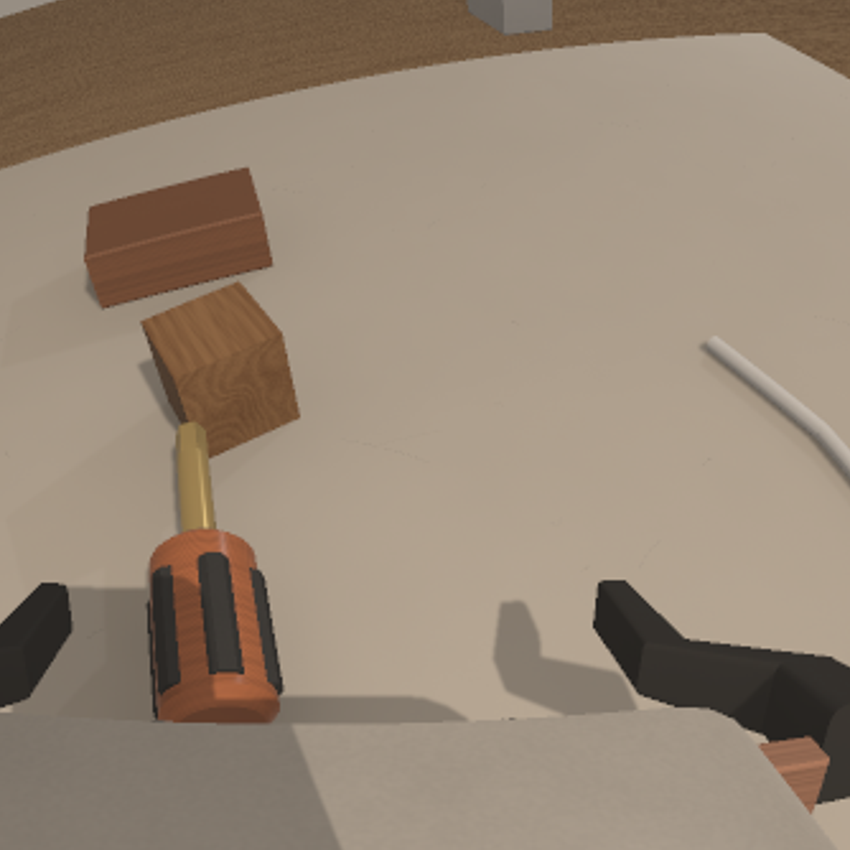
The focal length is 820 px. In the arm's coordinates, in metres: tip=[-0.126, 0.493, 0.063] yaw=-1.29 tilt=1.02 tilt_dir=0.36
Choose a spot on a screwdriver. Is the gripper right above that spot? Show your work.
Screwdriver: pixel (209, 612)
Where the gripper would land, going straight down: (356, 709)
Gap right in the picture: about -0.023 m
Gap up in the picture: about 0.010 m
Picture right, in the arm's axes = (cos(yaw), sin(yaw)) = (cos(-1.29), sin(-1.29)) = (0.277, -0.961)
Picture up, in the arm's axes = (-sin(yaw), cos(yaw)) = (0.961, 0.277)
Move = gap right * picture right + gap up * picture up = -0.023 * (0.277, -0.961) + 0.010 * (0.961, 0.277) = (0.003, 0.025) m
Target = tip + move = (-0.126, 0.493) + (0.003, 0.025) = (-0.123, 0.518) m
Distance to move = sqrt(0.003^2 + 0.025^2) = 0.025 m
Lined up (within 0.02 m)? 0.025 >= 0.02, so no
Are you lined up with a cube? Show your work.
Cube: pixel (222, 367)
Where the gripper would land, going straight down: (356, 709)
Gap right in the picture: about -0.028 m
Gap up in the picture: about 0.078 m
Picture right, in the arm's axes = (cos(yaw), sin(yaw)) = (cos(-1.29), sin(-1.29)) = (0.277, -0.961)
Picture up, in the arm's axes = (-sin(yaw), cos(yaw)) = (0.961, 0.277)
Move = gap right * picture right + gap up * picture up = -0.028 * (0.277, -0.961) + 0.078 * (0.961, 0.277) = (0.067, 0.049) m
Target = tip + move = (-0.126, 0.493) + (0.067, 0.049) = (-0.059, 0.542) m
Distance to move = sqrt(0.067^2 + 0.049^2) = 0.083 m
Lined up (within 0.02 m)? 0.083 >= 0.02, so no
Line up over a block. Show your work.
Block: pixel (176, 237)
Where the gripper would land, going straight down: (356, 709)
Gap right in the picture: about -0.051 m
Gap up in the picture: about 0.154 m
Picture right, in the arm's axes = (cos(yaw), sin(yaw)) = (cos(-1.29), sin(-1.29)) = (0.277, -0.961)
Picture up, in the arm's axes = (-sin(yaw), cos(yaw)) = (0.961, 0.277)
Move = gap right * picture right + gap up * picture up = -0.051 * (0.277, -0.961) + 0.154 * (0.961, 0.277) = (0.134, 0.092) m
Target = tip + move = (-0.126, 0.493) + (0.134, 0.092) = (0.008, 0.585) m
Distance to move = sqrt(0.134^2 + 0.092^2) = 0.163 m
Lined up before moving (within 0.02 m)? 0.163 >= 0.02, so no
